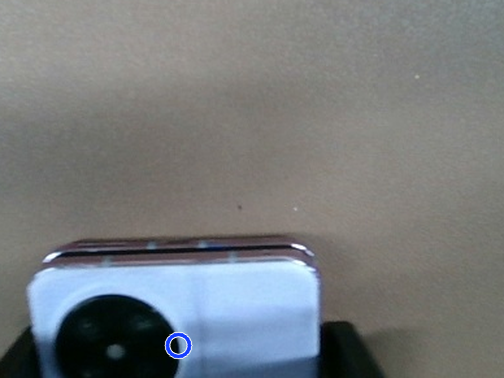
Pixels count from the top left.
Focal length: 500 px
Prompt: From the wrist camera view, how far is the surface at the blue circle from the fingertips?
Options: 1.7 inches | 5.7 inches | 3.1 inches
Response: 1.7 inches

